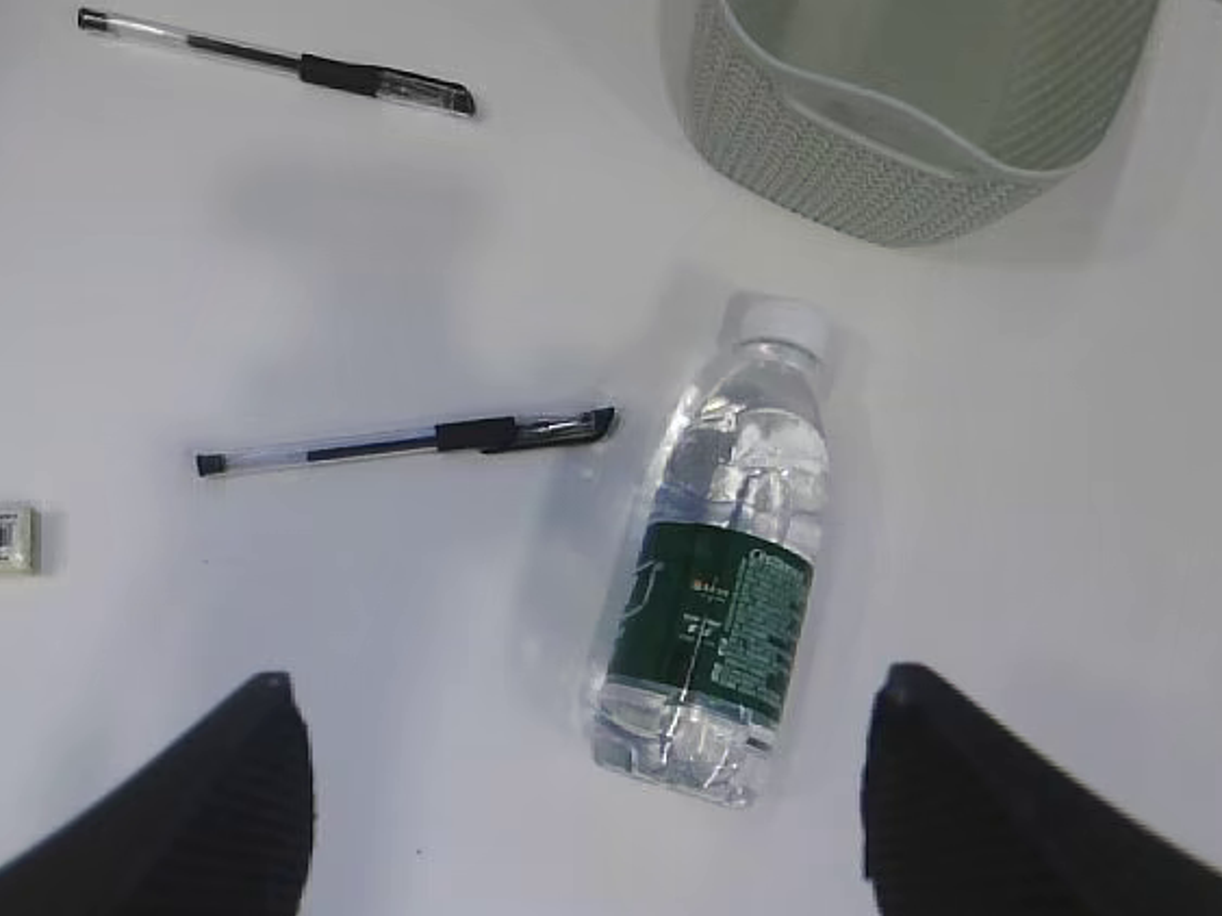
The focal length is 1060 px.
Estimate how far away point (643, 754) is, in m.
0.34
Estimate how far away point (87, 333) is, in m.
0.38
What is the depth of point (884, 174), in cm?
38.1
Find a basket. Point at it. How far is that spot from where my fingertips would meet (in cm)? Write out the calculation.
Where the fingertips would meet: pixel (583, 698), depth ≈ 12.1 cm
Basket: pixel (901, 120), depth ≈ 35.0 cm
Forward = object depth - fingertip depth = 35.0 - 12.1 = 22.9 cm
Right of the fingertips ≈ 10.2 cm
Down from the fingertips ≈ -14.1 cm
Straight-line distance = √(forward² + right² + down²) = √(22.9² + 10.2² + (-14.1)²) = 28.8 cm
